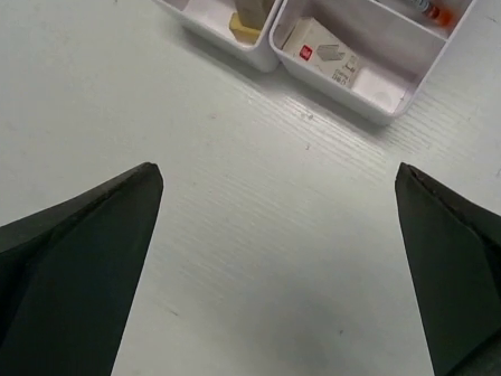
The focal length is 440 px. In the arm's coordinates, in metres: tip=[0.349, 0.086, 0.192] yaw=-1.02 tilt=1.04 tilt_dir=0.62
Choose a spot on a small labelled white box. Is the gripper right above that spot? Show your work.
Small labelled white box: at (310, 45)
Where the gripper would land: (314, 182)
Gap right in the image ≈ 0.000 m
Gap up in the image ≈ 0.089 m
Image right, in the arm's axes = (cos(yaw), sin(yaw)) = (cos(-1.02), sin(-1.02)) = (0.523, -0.852)
Image up, in the arm's axes = (-sin(yaw), cos(yaw)) = (0.852, 0.523)
Move = gap right × image right + gap up × image up = 0.000 × (0.523, -0.852) + 0.089 × (0.852, 0.523) = (0.076, 0.047) m
Target = tip + move = (0.349, 0.086) + (0.076, 0.047) = (0.425, 0.133) m
Length of the move = √(0.076² + 0.047²) = 0.089 m
Lined up (within 0.02 m)? 0.089 ≥ 0.02, so no
